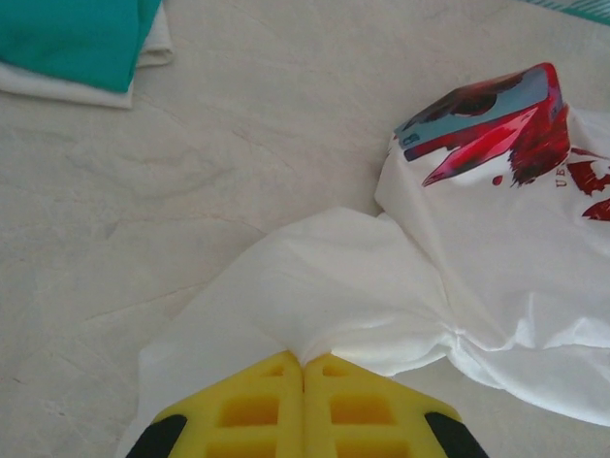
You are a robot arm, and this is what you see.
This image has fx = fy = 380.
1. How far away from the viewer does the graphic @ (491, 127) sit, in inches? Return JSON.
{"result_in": 9.7}
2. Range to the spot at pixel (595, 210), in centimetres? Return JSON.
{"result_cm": 28.4}
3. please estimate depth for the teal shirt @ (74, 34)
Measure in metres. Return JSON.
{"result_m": 0.219}
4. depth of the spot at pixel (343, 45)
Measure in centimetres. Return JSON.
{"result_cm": 31.6}
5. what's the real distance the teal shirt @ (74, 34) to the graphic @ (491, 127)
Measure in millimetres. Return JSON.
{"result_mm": 261}
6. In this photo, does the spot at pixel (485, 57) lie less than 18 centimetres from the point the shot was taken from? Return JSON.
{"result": false}
